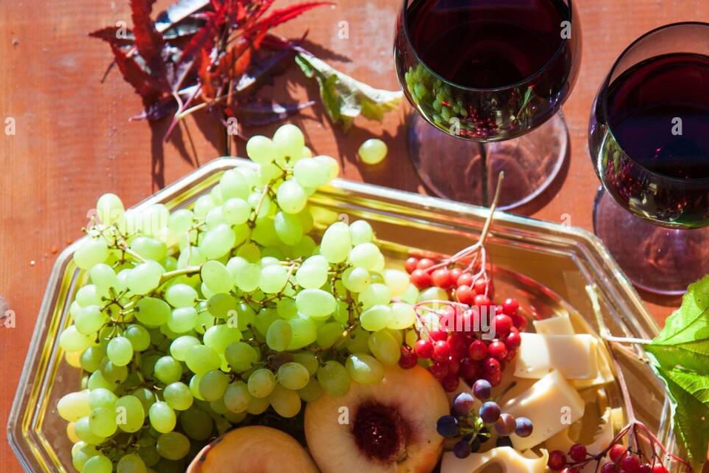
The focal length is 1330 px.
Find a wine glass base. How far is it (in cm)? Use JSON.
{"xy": [487, 161], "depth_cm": 65.8}
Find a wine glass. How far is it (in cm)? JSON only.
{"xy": [682, 151], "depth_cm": 57.5}
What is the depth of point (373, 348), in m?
0.588
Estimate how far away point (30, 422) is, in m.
0.626
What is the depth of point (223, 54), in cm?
66.3
